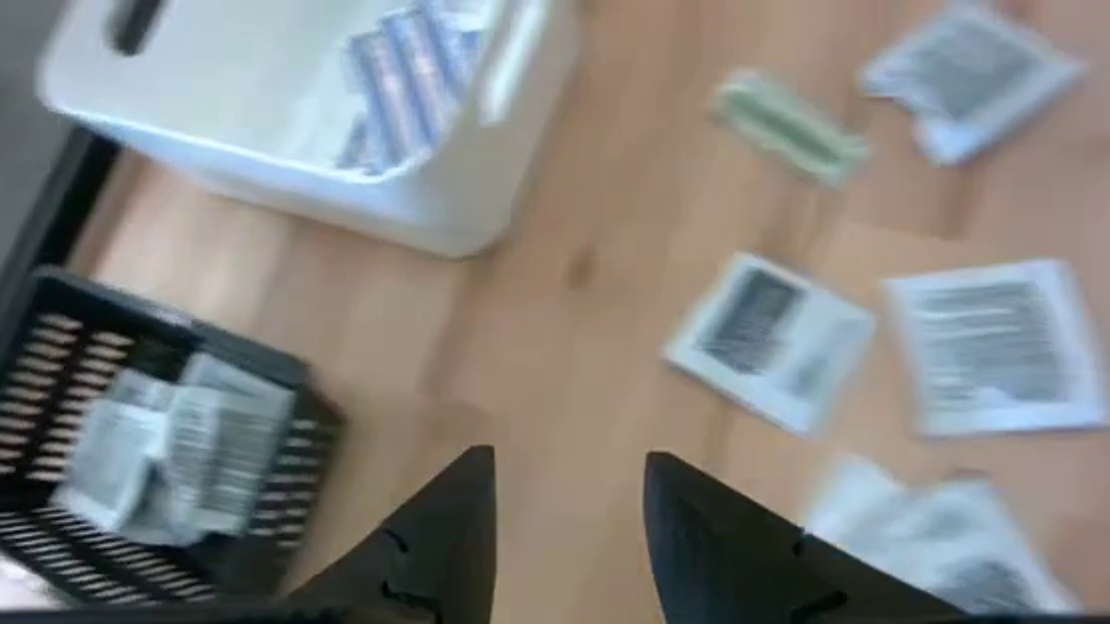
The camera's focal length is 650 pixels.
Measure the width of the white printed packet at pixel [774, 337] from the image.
2.1 inches

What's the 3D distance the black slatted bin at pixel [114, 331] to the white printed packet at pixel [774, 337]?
11.4 inches

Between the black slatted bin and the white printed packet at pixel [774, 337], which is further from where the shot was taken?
The black slatted bin

